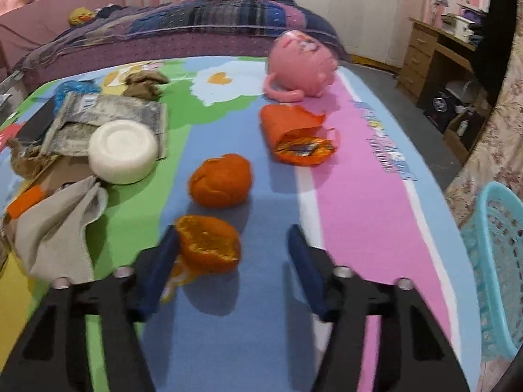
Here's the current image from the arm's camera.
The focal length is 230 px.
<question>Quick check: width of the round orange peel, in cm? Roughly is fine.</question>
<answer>~4 cm</answer>
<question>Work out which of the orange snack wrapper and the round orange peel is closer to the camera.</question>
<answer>the round orange peel</answer>
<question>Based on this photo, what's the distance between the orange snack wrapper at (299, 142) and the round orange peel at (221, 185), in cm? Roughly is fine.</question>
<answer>~8 cm</answer>
